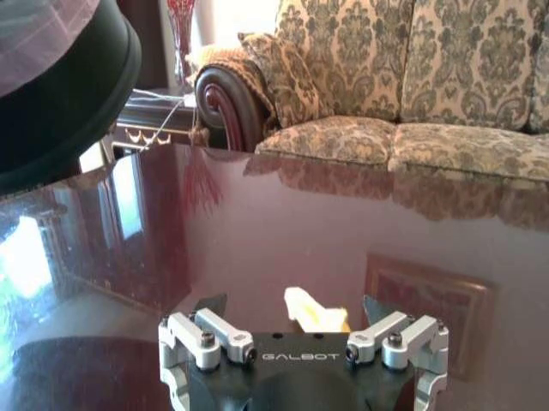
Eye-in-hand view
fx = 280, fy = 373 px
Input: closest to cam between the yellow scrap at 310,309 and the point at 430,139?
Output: yellow scrap at 310,309
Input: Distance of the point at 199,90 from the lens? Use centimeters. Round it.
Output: 126
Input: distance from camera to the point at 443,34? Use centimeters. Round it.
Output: 132
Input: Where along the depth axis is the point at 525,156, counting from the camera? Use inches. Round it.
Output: 34
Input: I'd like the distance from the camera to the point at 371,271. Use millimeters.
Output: 330
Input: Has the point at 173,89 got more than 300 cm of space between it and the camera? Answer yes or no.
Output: no
